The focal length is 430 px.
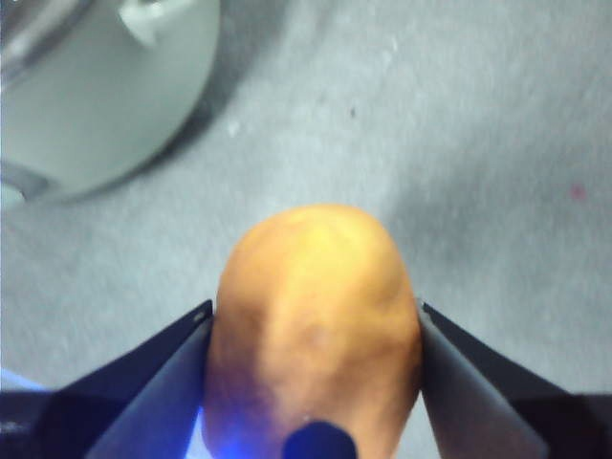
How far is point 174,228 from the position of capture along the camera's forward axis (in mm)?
306

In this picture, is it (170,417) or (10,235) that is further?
(10,235)

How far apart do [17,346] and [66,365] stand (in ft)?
0.127

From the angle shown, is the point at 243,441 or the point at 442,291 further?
the point at 442,291

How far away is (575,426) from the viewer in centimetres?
6.3

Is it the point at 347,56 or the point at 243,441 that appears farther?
the point at 347,56

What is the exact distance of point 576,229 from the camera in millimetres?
287

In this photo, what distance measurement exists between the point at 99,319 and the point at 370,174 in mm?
213

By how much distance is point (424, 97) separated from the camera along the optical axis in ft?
1.010

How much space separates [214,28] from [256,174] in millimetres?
99

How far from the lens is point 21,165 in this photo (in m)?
0.228

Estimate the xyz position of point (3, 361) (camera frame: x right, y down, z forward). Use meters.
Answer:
(-0.216, 0.093, 0.300)

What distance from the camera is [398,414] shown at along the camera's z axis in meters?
0.105

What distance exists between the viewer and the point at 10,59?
180 mm

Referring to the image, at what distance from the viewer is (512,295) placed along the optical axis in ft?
0.930

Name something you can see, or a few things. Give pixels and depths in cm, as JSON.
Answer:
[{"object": "potato", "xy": [310, 325], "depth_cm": 9.2}]

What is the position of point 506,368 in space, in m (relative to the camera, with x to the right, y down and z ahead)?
(0.040, 0.030, 0.091)
